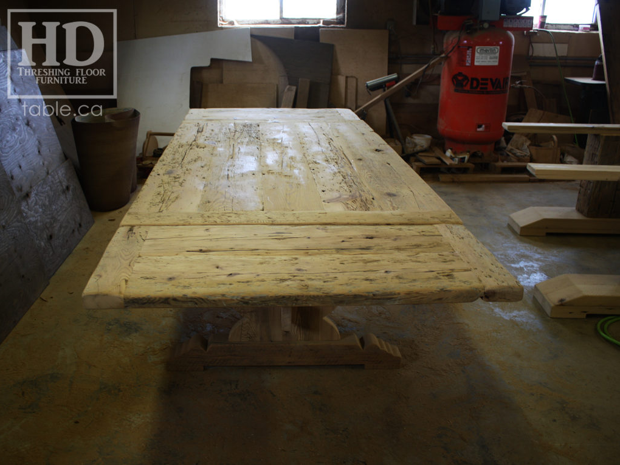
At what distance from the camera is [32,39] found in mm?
4554

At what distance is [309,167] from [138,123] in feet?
6.67

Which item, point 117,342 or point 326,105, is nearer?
point 117,342

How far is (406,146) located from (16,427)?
3.94 m

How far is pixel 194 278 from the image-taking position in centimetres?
114

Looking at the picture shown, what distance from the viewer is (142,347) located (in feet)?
6.82

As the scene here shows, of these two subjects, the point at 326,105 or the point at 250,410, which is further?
the point at 326,105

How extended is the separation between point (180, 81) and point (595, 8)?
426 centimetres

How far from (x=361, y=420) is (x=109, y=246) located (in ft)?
3.44

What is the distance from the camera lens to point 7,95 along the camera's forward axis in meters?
2.66

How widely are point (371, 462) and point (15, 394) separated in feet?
4.38

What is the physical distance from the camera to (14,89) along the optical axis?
108 inches

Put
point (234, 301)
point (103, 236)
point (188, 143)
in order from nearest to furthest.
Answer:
1. point (234, 301)
2. point (188, 143)
3. point (103, 236)

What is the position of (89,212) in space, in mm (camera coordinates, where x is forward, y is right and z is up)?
(3295, -1527, 139)

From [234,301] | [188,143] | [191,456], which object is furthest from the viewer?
[188,143]

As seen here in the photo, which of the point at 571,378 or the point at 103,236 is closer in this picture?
the point at 571,378

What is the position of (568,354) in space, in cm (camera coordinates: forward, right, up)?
(206, 112, -53)

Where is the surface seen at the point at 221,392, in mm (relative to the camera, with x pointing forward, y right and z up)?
(1829, -339, -613)

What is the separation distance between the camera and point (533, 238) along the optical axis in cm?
318

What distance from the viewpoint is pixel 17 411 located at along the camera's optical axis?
1710 mm

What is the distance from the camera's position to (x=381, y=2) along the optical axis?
4.68m

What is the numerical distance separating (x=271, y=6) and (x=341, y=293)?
4.40 metres

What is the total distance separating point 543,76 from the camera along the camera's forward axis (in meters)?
4.96
